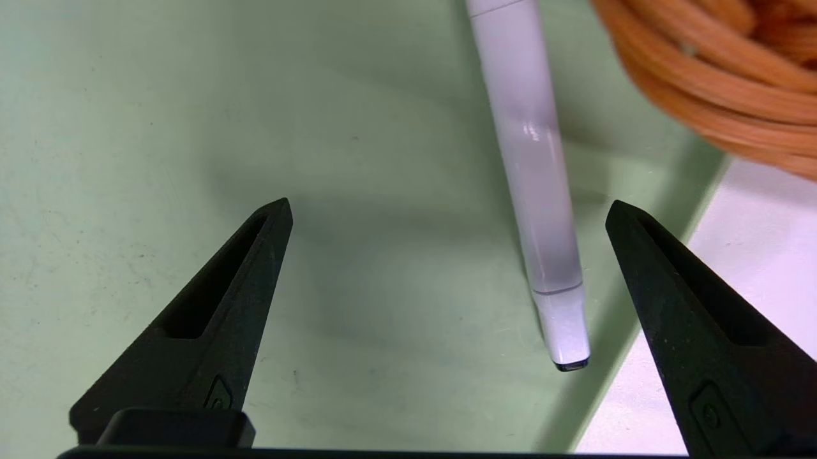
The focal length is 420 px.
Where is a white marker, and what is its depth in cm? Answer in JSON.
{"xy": [506, 23], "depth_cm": 9.3}
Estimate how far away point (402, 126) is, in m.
0.126
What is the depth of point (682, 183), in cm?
12.8
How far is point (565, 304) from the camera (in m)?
0.127
